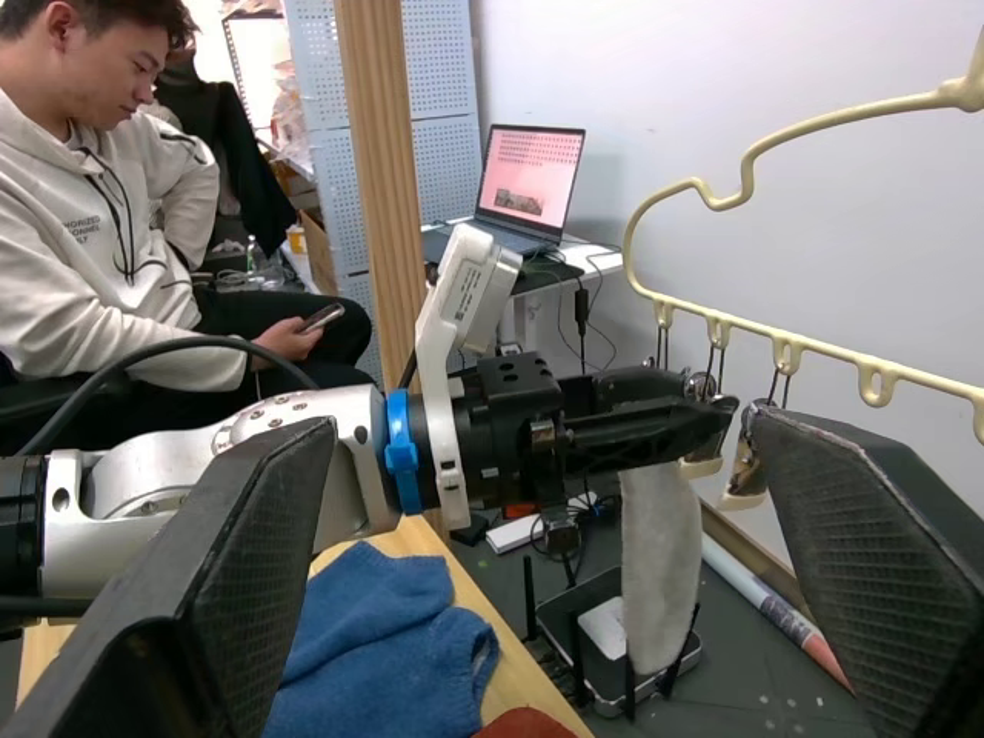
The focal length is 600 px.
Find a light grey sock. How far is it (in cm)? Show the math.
Position in the image: (661, 508)
Opposite edges: (624, 569), (699, 567)
Size in pixels = √((699 − 624)² + (569 − 567)²) = 75 px
Actual size ≈ 3.6 cm
Distance from the camera = focal length × actual size / size in pixels = 600 × 3.6 / 75 = 28.8 cm
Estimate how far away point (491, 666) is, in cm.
37.9
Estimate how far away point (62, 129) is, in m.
0.877
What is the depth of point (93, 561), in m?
0.204
